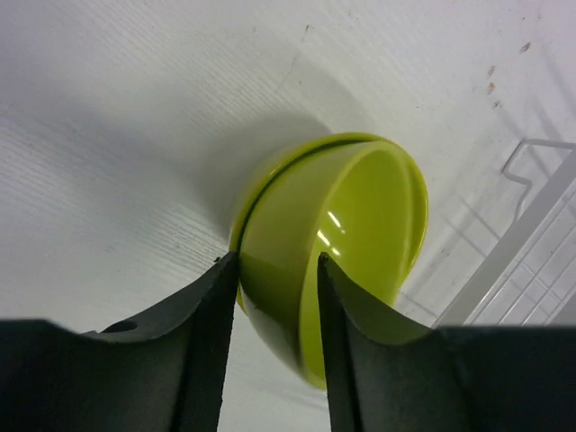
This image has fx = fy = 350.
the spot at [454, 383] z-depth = 0.032 meters.
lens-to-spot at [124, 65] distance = 0.163 meters.
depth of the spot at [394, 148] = 0.156 meters.
